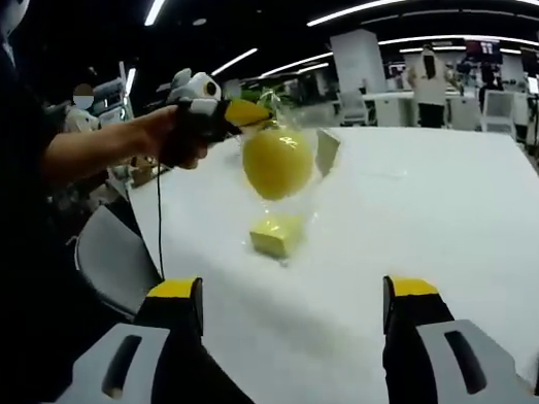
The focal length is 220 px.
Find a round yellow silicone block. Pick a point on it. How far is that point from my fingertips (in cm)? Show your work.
Where the fingertips would meet: at (309, 273), depth ≈ 12.8 cm
Round yellow silicone block: at (276, 154), depth ≈ 20.4 cm
Forward = object depth - fingertip depth = 20.4 - 12.8 = 7.6 cm
Right of the fingertips ≈ -2.6 cm
Down from the fingertips ≈ -8.4 cm
Total distance = sqrt(forward^2 + right^2 + down^2) = sqrt(7.6^2 + (-2.6)^2 + (-8.4)^2) = 11.6 cm
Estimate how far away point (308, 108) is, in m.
5.393
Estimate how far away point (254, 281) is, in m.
0.338
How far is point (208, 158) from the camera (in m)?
1.425
